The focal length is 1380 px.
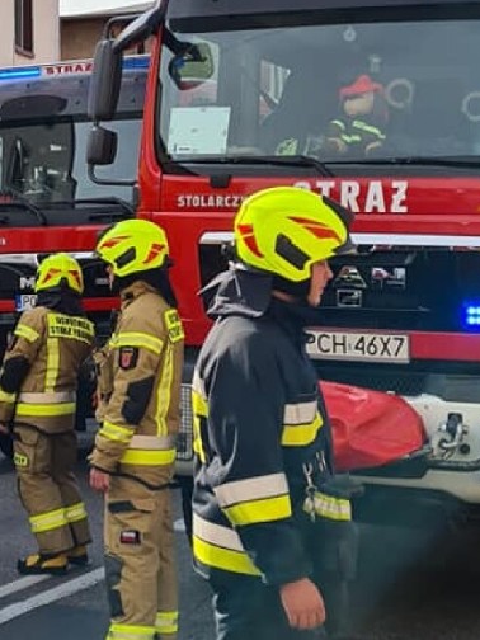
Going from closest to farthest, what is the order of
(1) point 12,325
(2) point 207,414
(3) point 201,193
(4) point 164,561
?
1. (2) point 207,414
2. (4) point 164,561
3. (3) point 201,193
4. (1) point 12,325

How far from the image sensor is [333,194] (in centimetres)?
628

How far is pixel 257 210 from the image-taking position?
3.68 m

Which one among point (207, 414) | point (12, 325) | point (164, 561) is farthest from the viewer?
point (12, 325)

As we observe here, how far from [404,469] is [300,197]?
247 centimetres

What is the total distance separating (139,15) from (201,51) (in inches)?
23.0

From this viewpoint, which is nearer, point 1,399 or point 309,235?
point 309,235

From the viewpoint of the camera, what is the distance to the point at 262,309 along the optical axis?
361 cm

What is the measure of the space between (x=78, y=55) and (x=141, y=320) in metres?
27.7

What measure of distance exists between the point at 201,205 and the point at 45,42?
19139 mm

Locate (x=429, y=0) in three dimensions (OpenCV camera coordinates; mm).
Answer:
(860, -1448, 6260)

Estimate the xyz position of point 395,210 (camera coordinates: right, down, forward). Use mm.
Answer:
(686, -488, 6150)

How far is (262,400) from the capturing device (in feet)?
11.5

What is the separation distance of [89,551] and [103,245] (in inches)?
99.0

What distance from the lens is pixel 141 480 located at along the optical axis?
5446mm

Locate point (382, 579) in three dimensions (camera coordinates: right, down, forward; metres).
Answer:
(0.71, 1.30, 7.10)

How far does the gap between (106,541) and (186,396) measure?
3.23 ft

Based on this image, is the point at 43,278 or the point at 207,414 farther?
the point at 43,278

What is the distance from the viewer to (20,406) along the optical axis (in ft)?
22.6

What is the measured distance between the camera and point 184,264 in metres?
6.68

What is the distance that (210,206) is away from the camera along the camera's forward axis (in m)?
6.56

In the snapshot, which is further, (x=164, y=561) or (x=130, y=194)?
(x=130, y=194)

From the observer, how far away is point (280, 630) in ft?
11.9
